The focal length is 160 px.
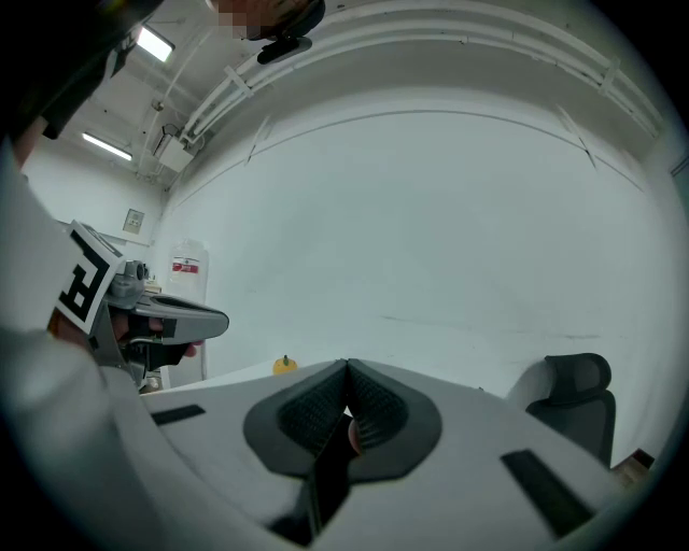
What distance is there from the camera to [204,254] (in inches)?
40.62

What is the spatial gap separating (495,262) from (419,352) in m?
0.41

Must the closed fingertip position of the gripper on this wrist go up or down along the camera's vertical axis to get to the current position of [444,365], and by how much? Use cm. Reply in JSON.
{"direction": "down", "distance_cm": 23.3}

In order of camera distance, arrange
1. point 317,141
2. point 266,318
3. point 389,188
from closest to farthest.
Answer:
point 389,188
point 266,318
point 317,141

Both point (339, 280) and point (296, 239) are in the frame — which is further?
point (296, 239)

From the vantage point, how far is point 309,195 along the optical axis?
2.531 ft

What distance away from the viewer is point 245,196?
100.5cm

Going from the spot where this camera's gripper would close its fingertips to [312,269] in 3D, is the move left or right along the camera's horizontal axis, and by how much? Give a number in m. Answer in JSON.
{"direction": "left", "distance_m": 0.138}

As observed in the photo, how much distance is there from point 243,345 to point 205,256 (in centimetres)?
81.8

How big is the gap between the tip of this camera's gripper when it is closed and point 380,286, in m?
0.48

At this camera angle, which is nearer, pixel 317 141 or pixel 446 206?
pixel 446 206

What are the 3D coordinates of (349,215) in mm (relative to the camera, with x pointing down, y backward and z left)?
(-269, -666, -12)

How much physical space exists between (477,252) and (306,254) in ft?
2.23

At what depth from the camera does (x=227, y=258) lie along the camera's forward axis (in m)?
0.95

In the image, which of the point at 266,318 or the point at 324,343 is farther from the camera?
the point at 266,318

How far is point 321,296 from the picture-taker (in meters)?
0.65

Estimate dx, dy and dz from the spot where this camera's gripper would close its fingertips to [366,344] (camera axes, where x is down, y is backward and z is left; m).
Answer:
(0.185, -0.450, -0.079)

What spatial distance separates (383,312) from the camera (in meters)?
0.55

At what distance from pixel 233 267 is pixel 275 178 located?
64.2 cm

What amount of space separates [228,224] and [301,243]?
0.78m

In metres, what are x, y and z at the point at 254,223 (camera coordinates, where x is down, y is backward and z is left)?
(-0.343, -0.899, 0.570)

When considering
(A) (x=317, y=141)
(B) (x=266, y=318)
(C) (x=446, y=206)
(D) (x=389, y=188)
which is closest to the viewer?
(C) (x=446, y=206)

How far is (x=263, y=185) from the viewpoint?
94.6 cm

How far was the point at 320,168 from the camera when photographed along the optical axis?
2.569 ft

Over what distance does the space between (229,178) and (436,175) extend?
67.02 inches

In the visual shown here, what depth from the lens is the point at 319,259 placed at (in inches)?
26.91

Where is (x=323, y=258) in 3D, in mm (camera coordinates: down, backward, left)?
(-84, -676, 97)
